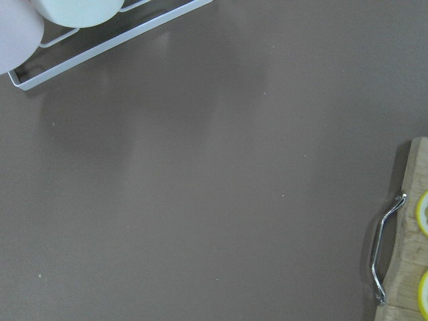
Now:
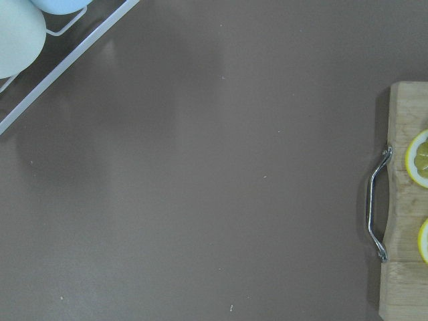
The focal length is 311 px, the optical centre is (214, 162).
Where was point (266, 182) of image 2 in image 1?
[283, 201]
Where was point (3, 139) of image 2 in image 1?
[29, 94]
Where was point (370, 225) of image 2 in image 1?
[374, 264]
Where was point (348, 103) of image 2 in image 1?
[372, 145]
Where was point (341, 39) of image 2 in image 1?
[376, 87]
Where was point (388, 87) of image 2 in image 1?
[410, 139]
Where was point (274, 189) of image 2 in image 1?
[289, 209]
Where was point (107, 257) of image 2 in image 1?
[102, 241]
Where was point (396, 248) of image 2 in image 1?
[395, 292]
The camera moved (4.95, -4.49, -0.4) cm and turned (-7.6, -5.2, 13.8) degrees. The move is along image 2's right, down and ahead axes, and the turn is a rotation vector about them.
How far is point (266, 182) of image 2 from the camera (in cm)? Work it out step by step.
Match in image 1: (283, 201)
Lens distortion: small
Without the rotation = (283, 201) rotated by (7.6, 5.2, -13.8) degrees = (315, 139)
Disparity in x = 315 - 266 = 49 px
Pixels from centre = 315 - 214 = 101 px
Depth = (focal length × move right - pixels from centre × move ahead) / disparity = (311 × 4.95 - 101 × (-0.4)) / 49 = (1539.45 - (-40.4)) / 49 = 1579.85 / 49 = 32.2 cm
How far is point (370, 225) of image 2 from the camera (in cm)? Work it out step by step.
Match in image 1: (374, 264)
Lens distortion: small
Without the rotation = (374, 264) rotated by (7.6, 5.2, -13.8) degrees = (422, 180)
Disparity in x = 422 - 370 = 52 px
Pixels from centre = 422 - 214 = 208 px
Depth = (focal length × move right - pixels from centre × move ahead) / disparity = (311 × 4.95 - 208 × (-0.4)) / 52 = (1539.45 - (-83.2)) / 52 = 1622.65 / 52 = 31.2 cm
